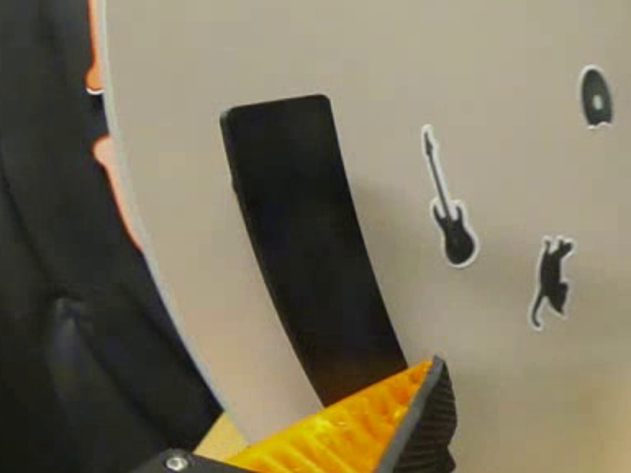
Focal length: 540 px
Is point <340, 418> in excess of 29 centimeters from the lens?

no

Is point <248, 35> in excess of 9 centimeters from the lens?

yes

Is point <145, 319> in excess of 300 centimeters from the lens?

no

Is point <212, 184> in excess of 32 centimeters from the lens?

no

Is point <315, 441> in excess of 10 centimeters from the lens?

yes

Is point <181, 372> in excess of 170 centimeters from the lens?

no

